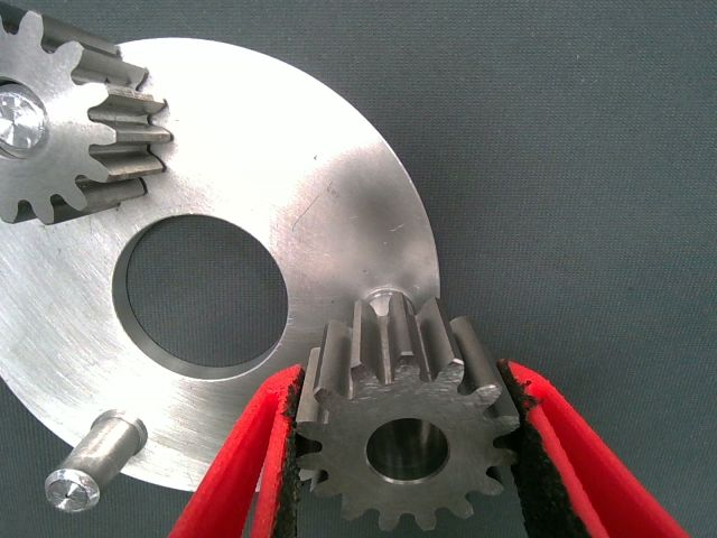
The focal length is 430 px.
**Report the depth value at the planetary gear at (x=397, y=432). In centimeters, please.**
8.8

**How far away from the viewer does point (x=514, y=138) sit in centimeters?**
11.9

**From the camera, how far is point (x=491, y=123) in centimeters?**
11.8

**Is distance camera to point (x=173, y=215) smaller than 20 cm? Return a boolean.**
true

**What depth does the camera see point (x=188, y=363) at in centimeters?**
13.7

**Point (x=220, y=425) and point (x=472, y=462): which is further from the camera?**
point (x=220, y=425)

**Estimate how far from the lens point (x=93, y=401) is. In centimeters, please.**
13.4

